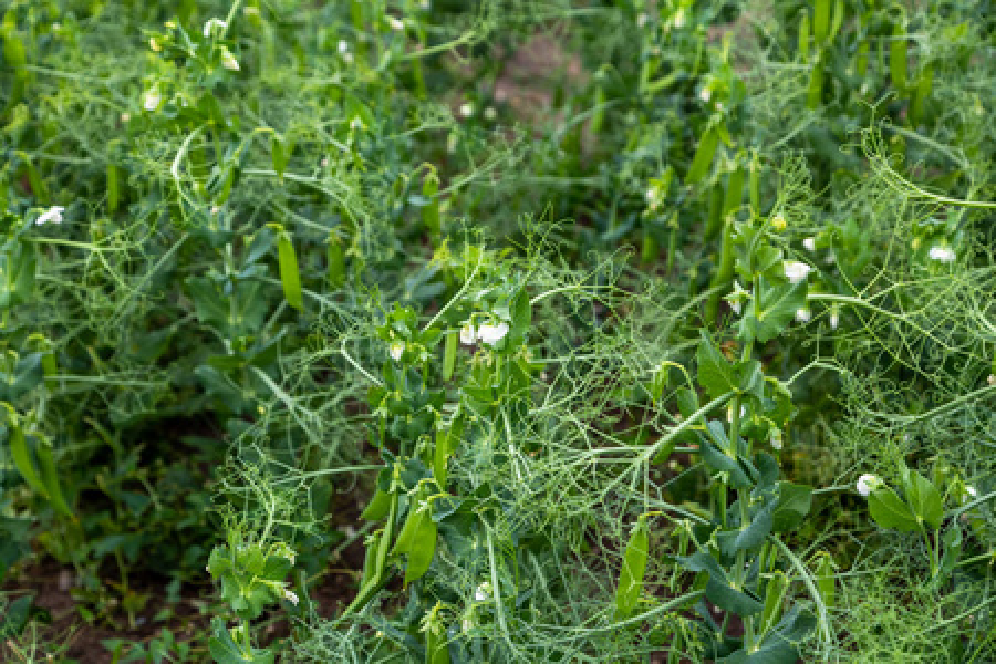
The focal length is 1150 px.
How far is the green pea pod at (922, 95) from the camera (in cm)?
275.0
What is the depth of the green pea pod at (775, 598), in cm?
174.2
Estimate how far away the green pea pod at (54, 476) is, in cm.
239.1
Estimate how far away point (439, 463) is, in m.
1.771
